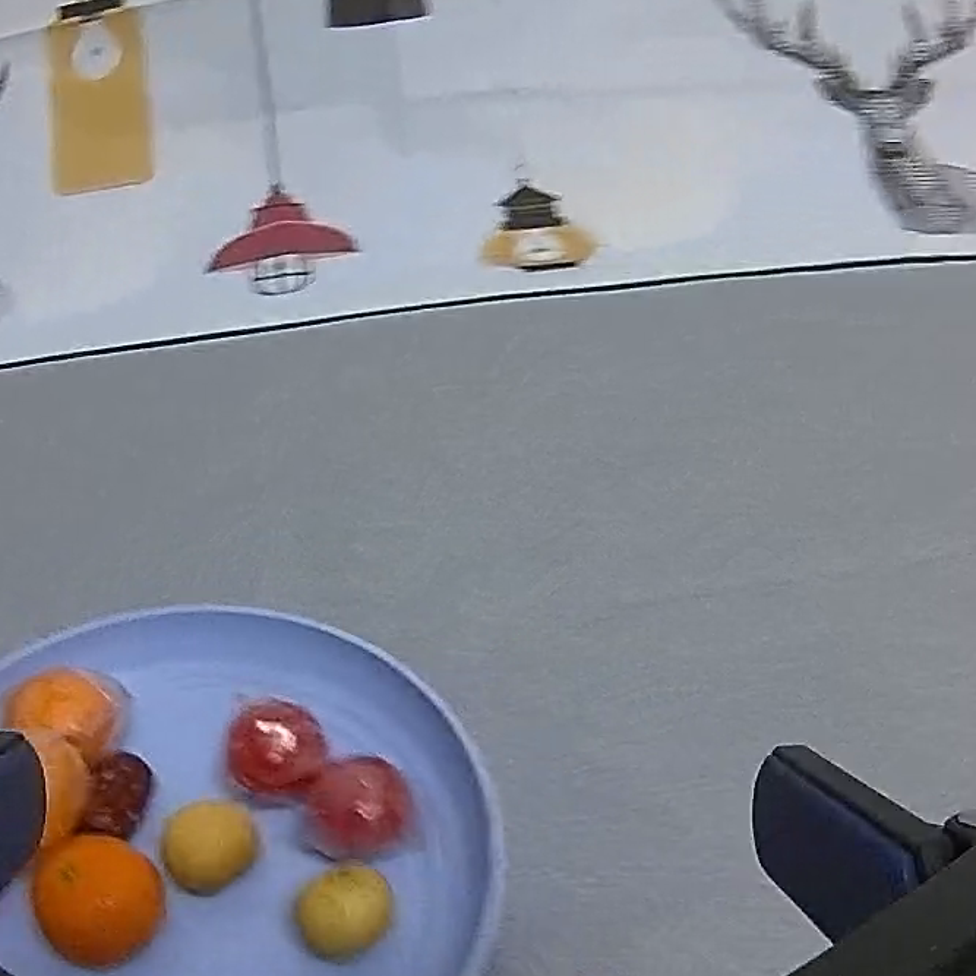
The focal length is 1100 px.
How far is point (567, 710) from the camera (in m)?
0.35
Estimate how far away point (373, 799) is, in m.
0.30
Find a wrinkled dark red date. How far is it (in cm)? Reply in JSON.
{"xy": [120, 782], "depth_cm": 31.1}
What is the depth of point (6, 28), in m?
0.58
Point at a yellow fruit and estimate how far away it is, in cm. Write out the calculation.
Pixel: (209, 842)
Opposite edges: (193, 804), (228, 885)
Apparent size = sqrt((228 - 193)^2 + (885 - 804)^2) = 88 px
Real size: about 2.5 cm
Distance = focal length * real size / apparent size = 1100 * 2.5 / 88 = 31.2 cm
